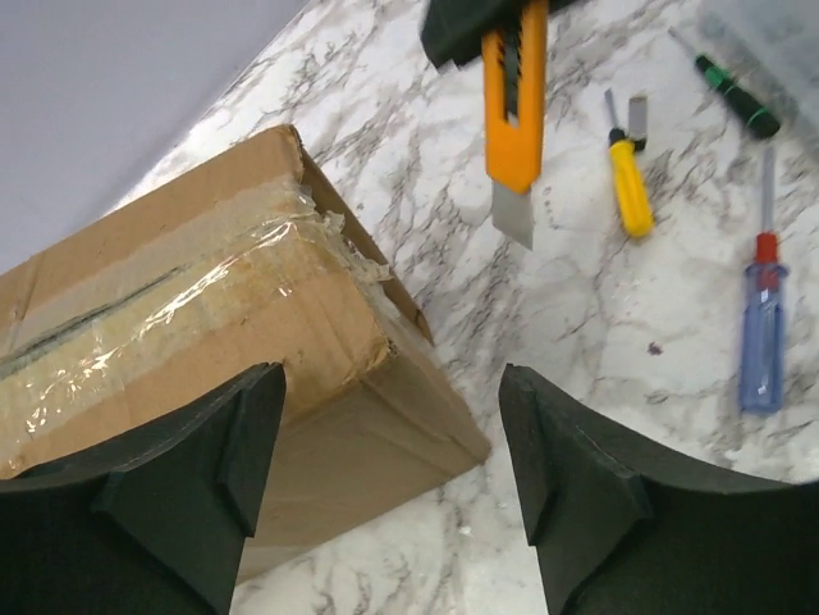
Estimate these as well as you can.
### On a mirror-reversed display of this view, which side of the blue-handled screwdriver at pixel 763,327 would the yellow screwdriver at pixel 632,199 show up on, right or left?
right

### After mirroring the image left-to-right, would the yellow screwdriver at pixel 632,199 sit to the right or left of the blue-handled screwdriver at pixel 763,327?
right

### If this image were a map with north pointing up, which of the yellow screwdriver at pixel 632,199 or the blue-handled screwdriver at pixel 763,327 would lie further north?
the yellow screwdriver

